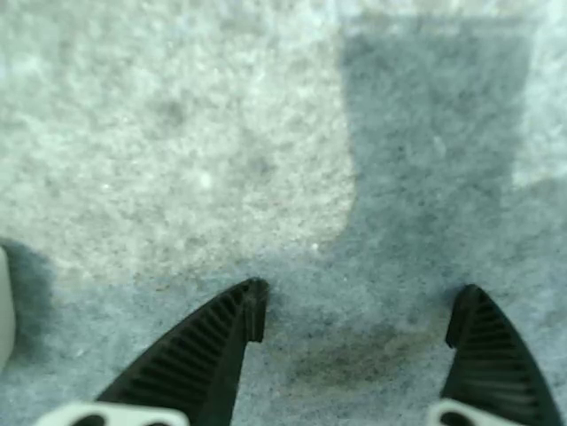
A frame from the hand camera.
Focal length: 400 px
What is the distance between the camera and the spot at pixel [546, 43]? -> 80 millimetres
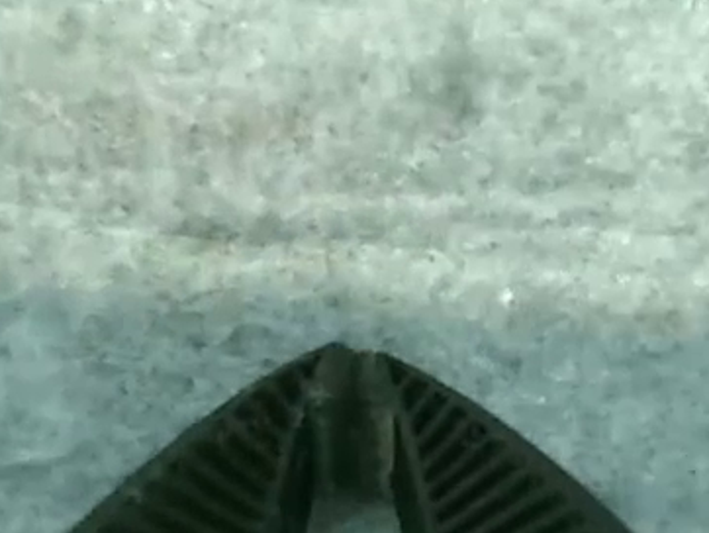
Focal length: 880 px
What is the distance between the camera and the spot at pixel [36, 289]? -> 121 millimetres
